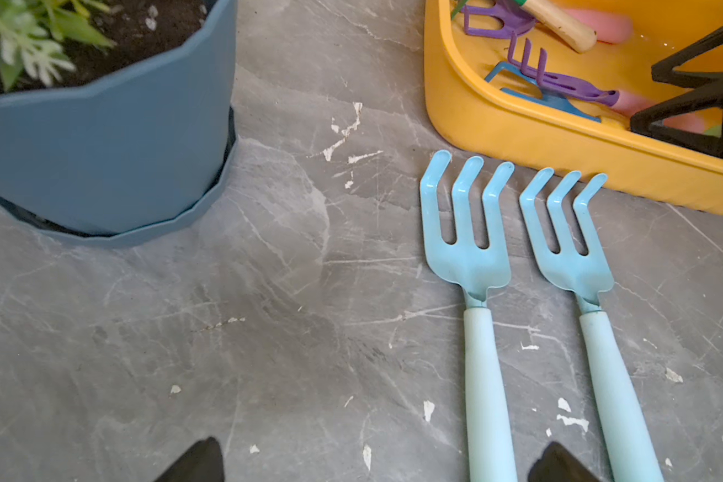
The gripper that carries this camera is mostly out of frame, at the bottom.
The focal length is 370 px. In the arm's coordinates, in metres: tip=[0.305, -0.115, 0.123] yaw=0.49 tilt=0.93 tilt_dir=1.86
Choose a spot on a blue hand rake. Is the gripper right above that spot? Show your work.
Blue hand rake: pixel (579, 273)
Where the gripper would land: (314, 448)
Offset right in the image ≈ 0.190 m
Offset up in the image ≈ 0.110 m
Image right, in the arm's axes = (cos(yaw), sin(yaw)) = (cos(0.49), sin(0.49)) = (0.882, 0.471)
Image up, in the arm's axes = (-sin(yaw), cos(yaw)) = (-0.471, 0.882)
Move = offset right × image right + offset up × image up = 0.190 × (0.882, 0.471) + 0.110 × (-0.471, 0.882) = (0.116, 0.187) m
New position = tip + move = (0.305, -0.115) + (0.116, 0.187) = (0.421, 0.072) m
Distance to move = √(0.116² + 0.187²) = 0.220 m
Lined up (within 0.02 m)? 0.220 ≥ 0.02, so no
